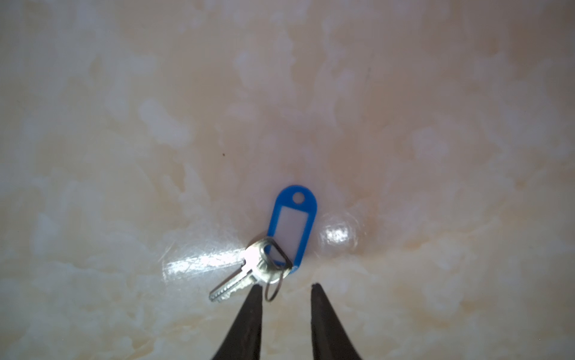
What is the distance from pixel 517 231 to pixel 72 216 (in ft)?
0.793

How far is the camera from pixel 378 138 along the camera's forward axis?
0.099 meters

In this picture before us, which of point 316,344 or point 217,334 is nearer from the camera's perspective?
point 316,344

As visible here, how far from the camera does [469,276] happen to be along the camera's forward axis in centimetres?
11.9

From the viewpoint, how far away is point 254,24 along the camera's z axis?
3.42 inches

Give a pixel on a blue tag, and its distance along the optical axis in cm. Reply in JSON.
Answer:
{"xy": [293, 224], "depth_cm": 10.8}

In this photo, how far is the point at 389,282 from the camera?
0.119m

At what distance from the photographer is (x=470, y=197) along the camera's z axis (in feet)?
0.354

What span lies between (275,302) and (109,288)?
9.5 centimetres

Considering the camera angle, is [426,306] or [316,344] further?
[426,306]

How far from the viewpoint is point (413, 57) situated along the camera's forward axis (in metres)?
0.092

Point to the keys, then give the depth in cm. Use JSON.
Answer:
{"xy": [236, 282], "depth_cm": 11.5}

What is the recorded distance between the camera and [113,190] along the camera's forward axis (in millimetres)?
101

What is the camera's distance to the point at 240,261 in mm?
113

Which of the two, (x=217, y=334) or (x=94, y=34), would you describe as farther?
(x=217, y=334)

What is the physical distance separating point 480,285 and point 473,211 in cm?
4.7

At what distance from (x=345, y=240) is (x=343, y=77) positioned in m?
0.078

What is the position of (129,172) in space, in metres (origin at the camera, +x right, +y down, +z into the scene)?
(-0.078, -0.004, 0.100)

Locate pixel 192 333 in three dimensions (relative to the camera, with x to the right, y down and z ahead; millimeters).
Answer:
(-57, 87, 123)
